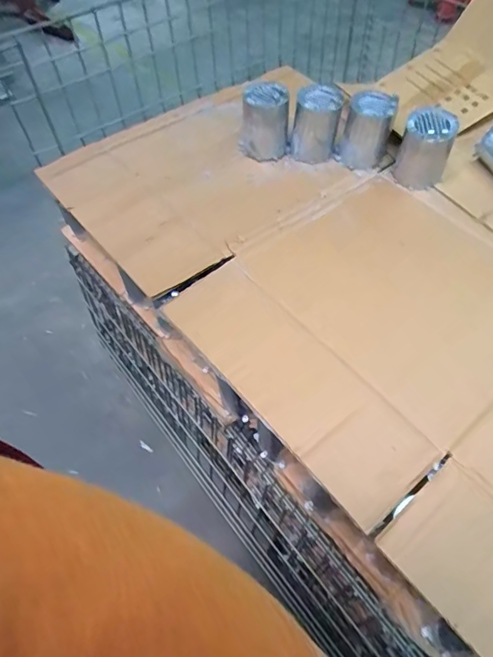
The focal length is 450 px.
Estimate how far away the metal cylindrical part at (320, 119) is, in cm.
88.9
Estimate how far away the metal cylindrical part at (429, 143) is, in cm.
82.6
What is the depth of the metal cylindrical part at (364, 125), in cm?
87.7
